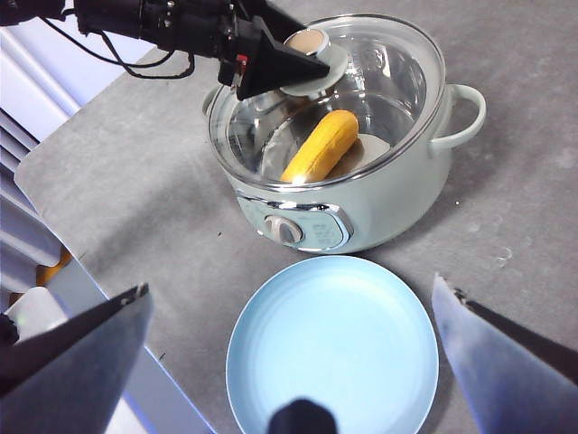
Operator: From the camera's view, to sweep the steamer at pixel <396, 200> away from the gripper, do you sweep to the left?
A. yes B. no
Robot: B. no
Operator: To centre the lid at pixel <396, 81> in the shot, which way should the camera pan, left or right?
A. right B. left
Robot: A. right
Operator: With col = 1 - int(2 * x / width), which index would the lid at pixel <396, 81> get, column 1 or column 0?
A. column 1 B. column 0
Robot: B. column 0
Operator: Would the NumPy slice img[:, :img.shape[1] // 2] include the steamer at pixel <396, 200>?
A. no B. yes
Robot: A. no
